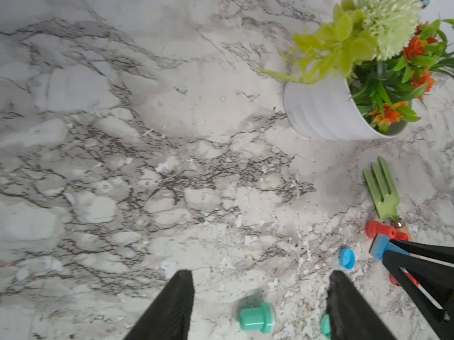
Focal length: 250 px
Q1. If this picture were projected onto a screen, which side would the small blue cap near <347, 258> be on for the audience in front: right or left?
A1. right

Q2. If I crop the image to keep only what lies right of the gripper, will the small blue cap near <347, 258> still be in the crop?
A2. yes

